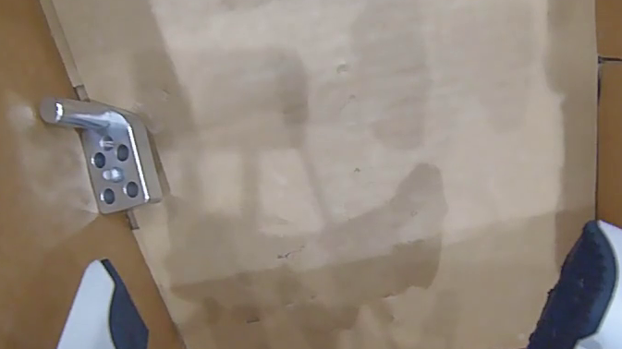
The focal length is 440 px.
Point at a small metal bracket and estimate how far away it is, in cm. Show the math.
Position in the image: (119, 155)
Edges: (80, 101), (145, 203)
Apparent size = √((145 − 80)² + (203 − 101)²) = 121 px
True size ≈ 4.4 cm
Depth = focal length × true size ÷ apparent size = 440 × 4.4 ÷ 121 = 16.0 cm
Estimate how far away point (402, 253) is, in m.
0.21
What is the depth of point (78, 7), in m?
0.17
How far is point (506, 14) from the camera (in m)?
0.18
